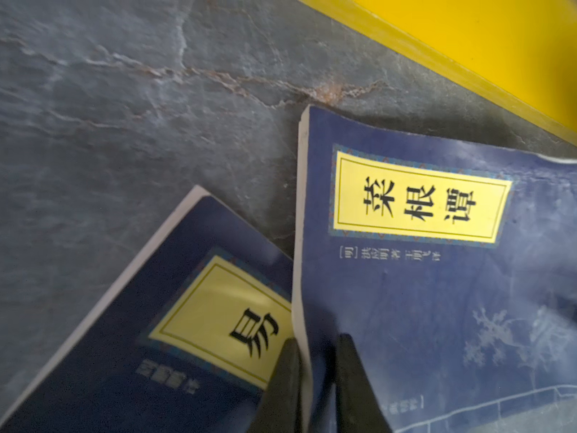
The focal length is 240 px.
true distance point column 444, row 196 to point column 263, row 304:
91 mm
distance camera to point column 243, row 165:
102 mm
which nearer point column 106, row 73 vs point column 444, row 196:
point column 106, row 73
